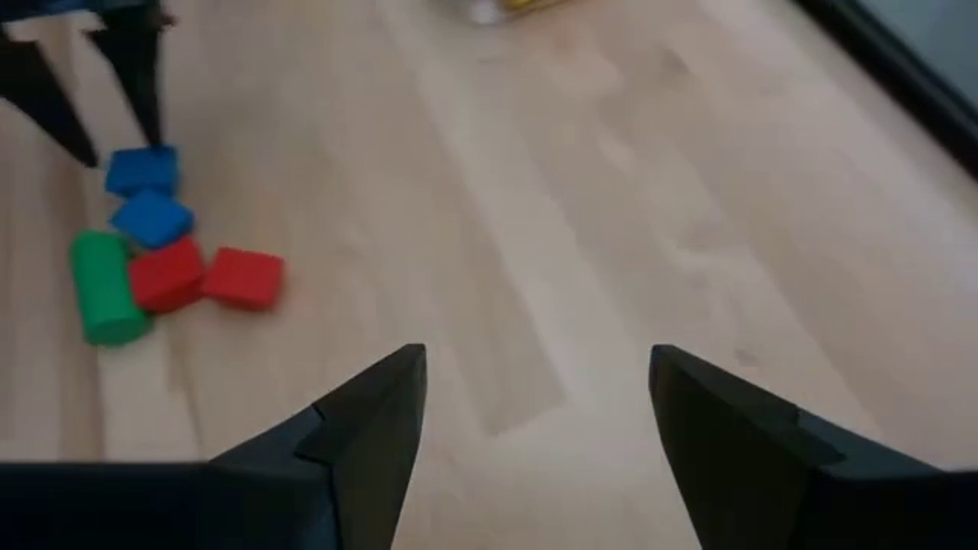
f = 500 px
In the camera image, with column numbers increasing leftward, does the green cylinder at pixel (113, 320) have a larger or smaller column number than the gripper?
larger
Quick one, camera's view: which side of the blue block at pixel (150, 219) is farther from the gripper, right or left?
left
